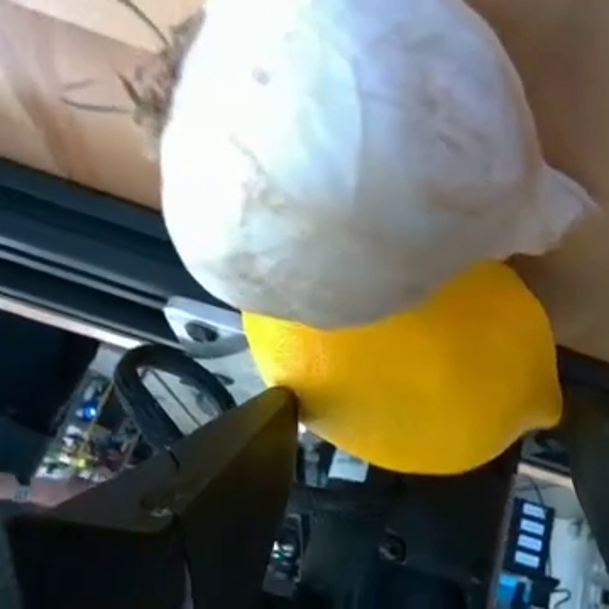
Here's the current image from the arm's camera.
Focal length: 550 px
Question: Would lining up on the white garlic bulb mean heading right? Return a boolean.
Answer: false

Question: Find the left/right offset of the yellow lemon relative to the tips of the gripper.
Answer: It's 0.5 centimeters left.

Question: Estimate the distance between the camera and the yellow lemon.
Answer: 9.2 centimeters, roughly.

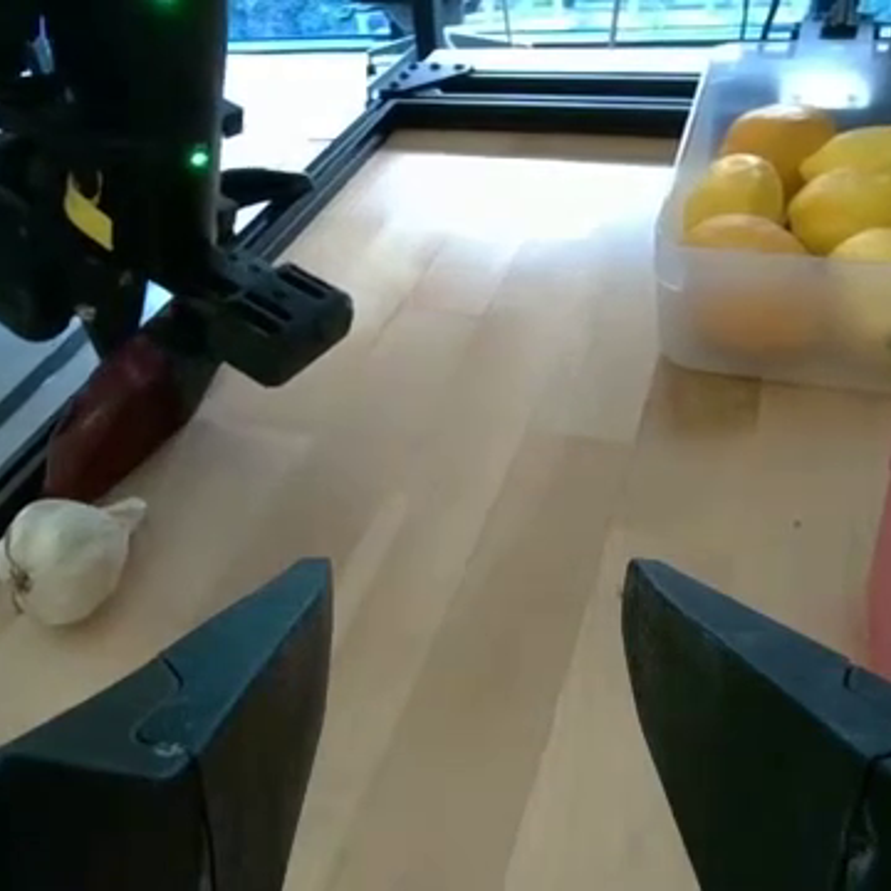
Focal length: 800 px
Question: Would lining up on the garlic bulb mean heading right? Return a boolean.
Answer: false

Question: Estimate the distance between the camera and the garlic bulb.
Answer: 29.4 centimeters, roughly.

